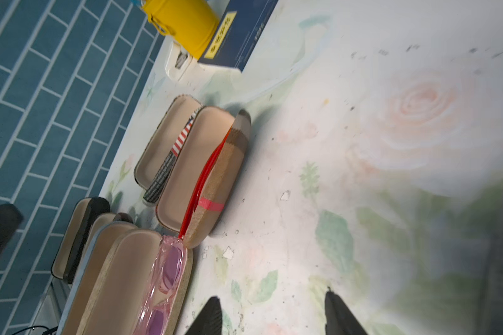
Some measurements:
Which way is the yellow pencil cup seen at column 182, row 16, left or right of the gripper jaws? left
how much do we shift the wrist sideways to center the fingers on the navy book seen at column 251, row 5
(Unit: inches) left by 1.4
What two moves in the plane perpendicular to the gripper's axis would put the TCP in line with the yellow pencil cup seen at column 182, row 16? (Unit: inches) left by 6.2, then up by 6.4
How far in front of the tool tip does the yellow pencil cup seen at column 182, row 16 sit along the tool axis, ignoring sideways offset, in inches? 15.3
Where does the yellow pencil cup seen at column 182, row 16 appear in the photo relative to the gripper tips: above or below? above
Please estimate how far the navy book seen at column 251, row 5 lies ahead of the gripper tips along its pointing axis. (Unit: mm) 394
